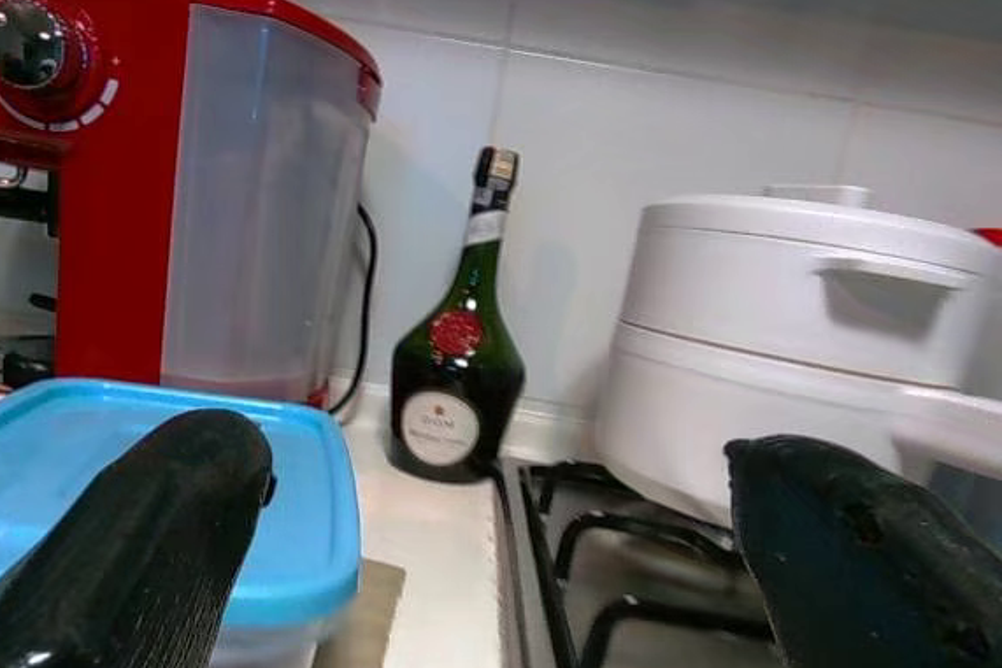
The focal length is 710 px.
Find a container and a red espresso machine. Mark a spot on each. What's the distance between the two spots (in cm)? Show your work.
Container: pixel (851, 290), depth ≈ 33.4 cm
Red espresso machine: pixel (197, 120), depth ≈ 36.5 cm
Gap in the image plane ≈ 33.2 cm
Depth gap = 36.5 - 33.4 = 3.1 cm
Total distance = sqrt(gap in the image plane^2 + depth gap^2) = sqrt(33.2^2 + 3.1^2) = 33.3 cm
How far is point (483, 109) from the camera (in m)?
0.566
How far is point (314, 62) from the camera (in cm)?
37.9
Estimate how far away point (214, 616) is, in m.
0.085
